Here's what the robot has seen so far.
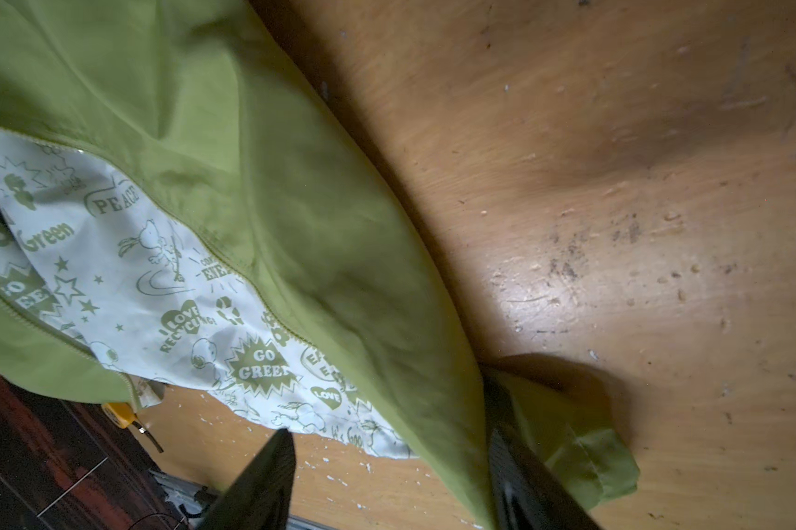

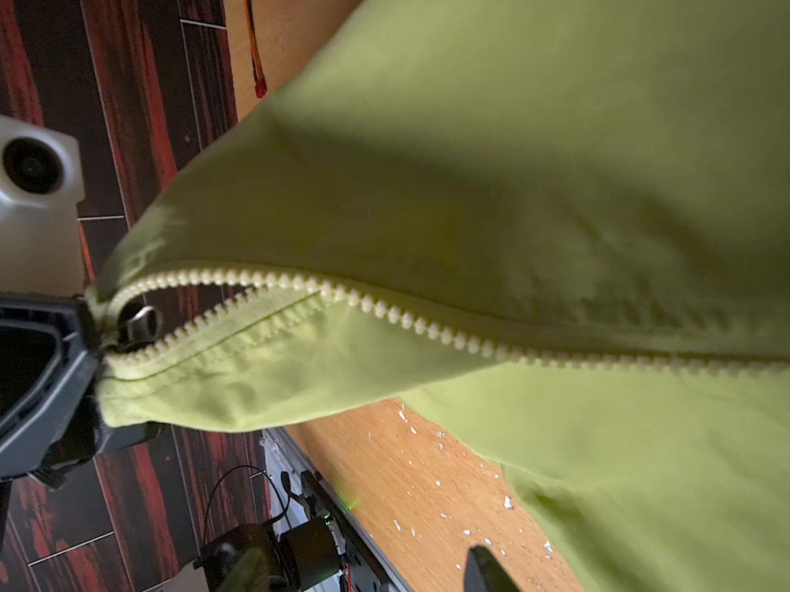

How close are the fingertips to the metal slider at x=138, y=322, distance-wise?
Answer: I'd put it at 100mm.
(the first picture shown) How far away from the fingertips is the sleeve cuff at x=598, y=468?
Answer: 111mm away.
